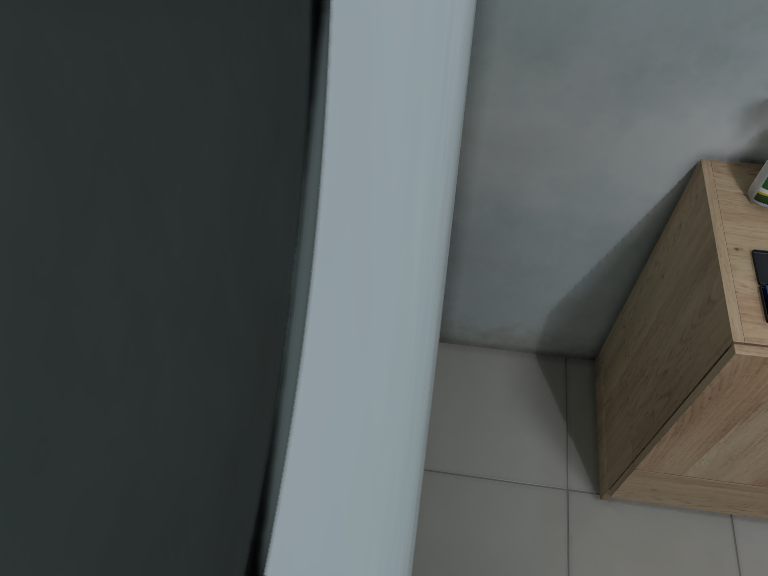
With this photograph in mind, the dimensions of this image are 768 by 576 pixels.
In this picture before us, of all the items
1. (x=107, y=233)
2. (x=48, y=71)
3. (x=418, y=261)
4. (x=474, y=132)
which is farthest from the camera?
(x=474, y=132)

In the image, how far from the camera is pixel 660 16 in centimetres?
102.5

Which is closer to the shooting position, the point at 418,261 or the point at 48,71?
the point at 418,261

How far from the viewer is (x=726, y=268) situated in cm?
109.3

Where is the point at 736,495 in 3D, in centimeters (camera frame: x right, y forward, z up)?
(78.5, 146.5, -46.2)

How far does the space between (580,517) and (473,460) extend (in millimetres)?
296

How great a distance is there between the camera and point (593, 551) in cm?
160.1

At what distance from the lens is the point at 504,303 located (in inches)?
67.99

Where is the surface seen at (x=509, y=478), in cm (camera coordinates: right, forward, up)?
(32.6, 170.7, -49.4)

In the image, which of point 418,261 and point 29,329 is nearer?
point 418,261

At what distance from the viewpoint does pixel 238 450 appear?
1.888 ft

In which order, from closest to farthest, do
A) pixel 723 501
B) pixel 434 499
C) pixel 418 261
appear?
pixel 418 261 → pixel 723 501 → pixel 434 499

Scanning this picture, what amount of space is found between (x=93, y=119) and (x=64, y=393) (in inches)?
4.85

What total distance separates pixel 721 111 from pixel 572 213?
0.354 meters

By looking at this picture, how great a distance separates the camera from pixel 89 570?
33.6cm

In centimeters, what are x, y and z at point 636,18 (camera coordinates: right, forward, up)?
(39.7, 103.4, 42.3)

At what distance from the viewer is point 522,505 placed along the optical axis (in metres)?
1.666

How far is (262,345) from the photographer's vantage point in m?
0.615

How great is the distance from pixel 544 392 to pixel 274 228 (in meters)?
1.395

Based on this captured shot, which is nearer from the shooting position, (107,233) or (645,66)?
(107,233)

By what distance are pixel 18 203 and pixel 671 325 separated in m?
1.265

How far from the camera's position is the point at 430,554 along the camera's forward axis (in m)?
1.602

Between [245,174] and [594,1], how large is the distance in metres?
0.759
